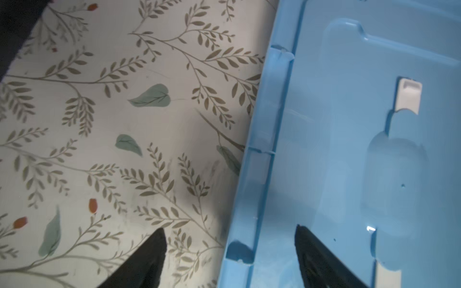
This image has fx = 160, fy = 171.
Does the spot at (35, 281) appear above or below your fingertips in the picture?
The spot at (35, 281) appears below the fingertips in the picture.

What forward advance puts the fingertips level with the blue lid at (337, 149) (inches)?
About 2.0 in along the axis.

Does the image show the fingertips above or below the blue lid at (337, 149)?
In the image, the fingertips are below the blue lid at (337, 149).

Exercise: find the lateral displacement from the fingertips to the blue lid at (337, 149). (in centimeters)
8.5 cm to the right, approximately.

